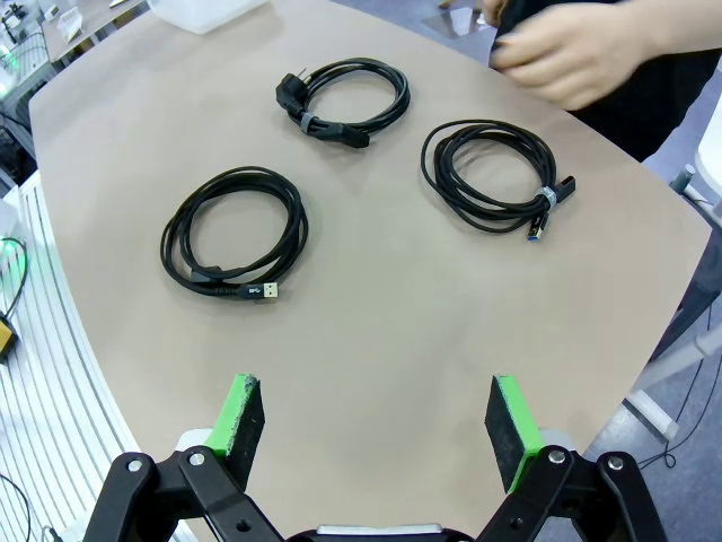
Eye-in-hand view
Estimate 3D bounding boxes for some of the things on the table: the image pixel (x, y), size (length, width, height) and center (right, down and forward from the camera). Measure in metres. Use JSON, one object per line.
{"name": "coiled black power cord", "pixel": [258, 280], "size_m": [0.162, 0.147, 0.020], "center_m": [-0.131, -0.042, 0.398]}
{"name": "coiled black power cord", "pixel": [481, 211], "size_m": [0.150, 0.137, 0.020], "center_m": [0.138, -0.102, 0.394]}

